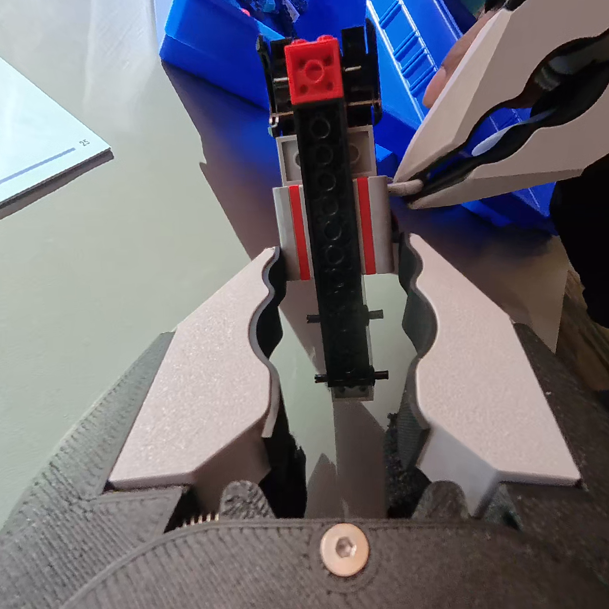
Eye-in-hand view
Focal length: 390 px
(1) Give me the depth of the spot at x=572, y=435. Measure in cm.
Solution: 6.5 centimeters
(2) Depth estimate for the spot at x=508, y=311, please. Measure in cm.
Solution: 36.2 centimeters
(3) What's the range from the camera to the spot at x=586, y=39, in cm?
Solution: 11.4 centimeters
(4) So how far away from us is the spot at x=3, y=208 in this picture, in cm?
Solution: 14.3 centimeters
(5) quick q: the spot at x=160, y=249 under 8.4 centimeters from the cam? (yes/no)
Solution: no
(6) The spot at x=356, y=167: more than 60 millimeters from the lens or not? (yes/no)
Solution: yes
